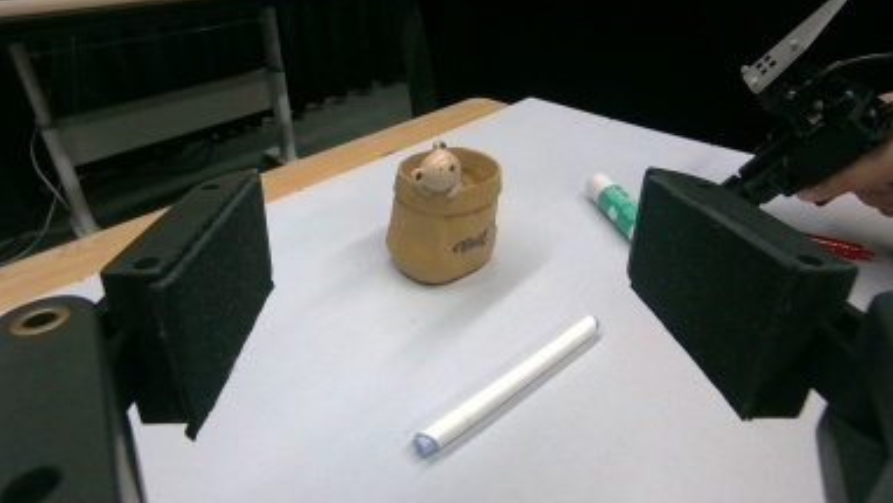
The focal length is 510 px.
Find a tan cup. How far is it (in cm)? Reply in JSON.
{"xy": [442, 228], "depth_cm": 34.9}
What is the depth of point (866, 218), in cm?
44.4
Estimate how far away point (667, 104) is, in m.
1.017
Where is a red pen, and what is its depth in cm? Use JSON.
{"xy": [866, 253], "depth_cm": 39.6}
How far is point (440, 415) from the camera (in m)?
0.279
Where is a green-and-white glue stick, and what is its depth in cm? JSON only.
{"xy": [606, 193], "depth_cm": 44.9}
